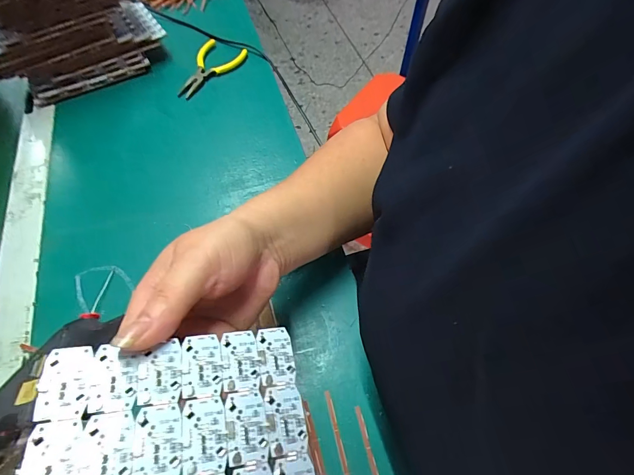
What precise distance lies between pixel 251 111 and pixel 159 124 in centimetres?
12.2

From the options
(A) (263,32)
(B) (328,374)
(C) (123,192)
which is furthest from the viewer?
(A) (263,32)

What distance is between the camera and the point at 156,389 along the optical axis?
0.508ft

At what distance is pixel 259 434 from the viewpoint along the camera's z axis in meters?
0.156

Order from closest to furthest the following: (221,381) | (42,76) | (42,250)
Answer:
(221,381)
(42,250)
(42,76)

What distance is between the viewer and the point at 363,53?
2.030 m

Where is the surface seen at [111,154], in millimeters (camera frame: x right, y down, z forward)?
(-255, -102, 436)

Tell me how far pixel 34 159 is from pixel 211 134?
213 millimetres

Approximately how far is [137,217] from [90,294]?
0.302 feet

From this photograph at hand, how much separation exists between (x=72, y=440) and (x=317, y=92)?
175.3 cm

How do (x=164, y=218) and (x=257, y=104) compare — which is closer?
(x=164, y=218)

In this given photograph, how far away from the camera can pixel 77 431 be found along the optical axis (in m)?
0.138

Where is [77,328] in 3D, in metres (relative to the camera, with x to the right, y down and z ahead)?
(-0.198, 0.075, 0.291)

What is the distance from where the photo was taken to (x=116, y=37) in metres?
0.489

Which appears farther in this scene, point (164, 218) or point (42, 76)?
point (42, 76)

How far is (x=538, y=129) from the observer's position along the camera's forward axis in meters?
0.157

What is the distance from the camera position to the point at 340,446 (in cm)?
27.4

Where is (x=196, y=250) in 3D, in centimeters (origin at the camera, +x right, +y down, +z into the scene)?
(-6.5, 0.7, 19.0)

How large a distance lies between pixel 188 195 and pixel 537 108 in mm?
347

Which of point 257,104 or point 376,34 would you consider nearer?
point 257,104

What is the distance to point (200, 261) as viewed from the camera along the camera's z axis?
18.6cm

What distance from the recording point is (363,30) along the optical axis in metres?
2.009

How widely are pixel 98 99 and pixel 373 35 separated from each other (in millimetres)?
1995
